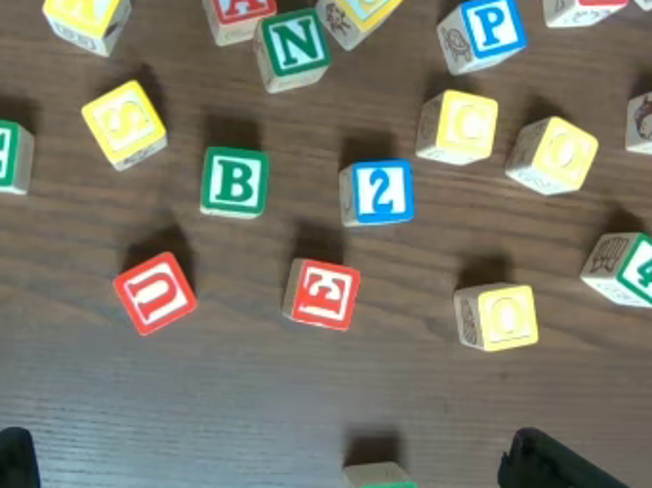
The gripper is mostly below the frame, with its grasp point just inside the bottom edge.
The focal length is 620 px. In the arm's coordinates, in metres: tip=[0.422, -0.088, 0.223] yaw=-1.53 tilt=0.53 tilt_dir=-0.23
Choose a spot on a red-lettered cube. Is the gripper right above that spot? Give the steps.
Red-lettered cube: at (153, 286)
Going straight down, the gripper lands at: (194, 333)
Offset right in the picture ~ -0.021 m
Offset up in the picture ~ 0.024 m
Picture right, in the arm's axes = (cos(yaw), sin(yaw)) = (cos(-1.53), sin(-1.53)) = (0.041, -0.999)
Picture up, in the arm's axes = (-sin(yaw), cos(yaw)) = (0.999, 0.041)
Move = offset right * picture right + offset up * picture up = -0.021 * (0.041, -0.999) + 0.024 * (0.999, 0.041) = (0.023, 0.022) m
Goal = tip + move = (0.422, -0.088) + (0.023, 0.022) = (0.445, -0.066) m
Length of the move = sqrt(0.023**2 + 0.022**2) = 0.032 m
Lined up (within 0.02 m)? 0.032 >= 0.02, so no
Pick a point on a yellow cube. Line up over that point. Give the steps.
Yellow cube: at (122, 121)
Going straight down, the gripper lands at: (194, 333)
Offset right in the picture ~ -0.037 m
Offset up in the picture ~ 0.101 m
Picture right, in the arm's axes = (cos(yaw), sin(yaw)) = (cos(-1.53), sin(-1.53)) = (0.041, -0.999)
Picture up, in the arm's axes = (-sin(yaw), cos(yaw)) = (0.999, 0.041)
Move = offset right * picture right + offset up * picture up = -0.037 * (0.041, -0.999) + 0.101 * (0.999, 0.041) = (0.099, 0.041) m
Goal = tip + move = (0.422, -0.088) + (0.099, 0.041) = (0.521, -0.047) m
Length of the move = sqrt(0.099**2 + 0.041**2) = 0.107 m
Lined up already (within 0.02 m)? 0.107 >= 0.02, so no
